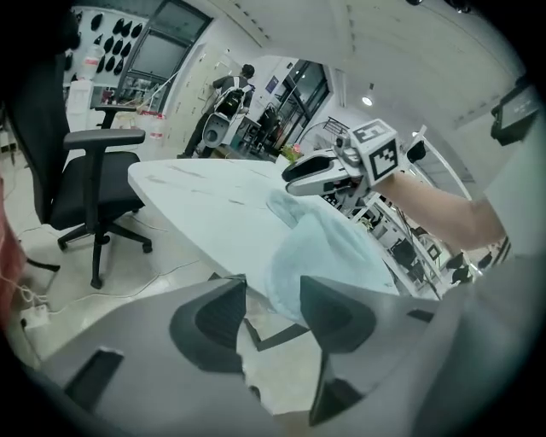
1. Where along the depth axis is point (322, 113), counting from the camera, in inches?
201.9
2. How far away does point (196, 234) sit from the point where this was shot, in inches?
4.5
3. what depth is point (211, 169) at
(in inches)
9.4
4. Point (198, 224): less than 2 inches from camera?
No
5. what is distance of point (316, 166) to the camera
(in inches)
9.4
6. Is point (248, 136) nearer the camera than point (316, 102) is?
Yes
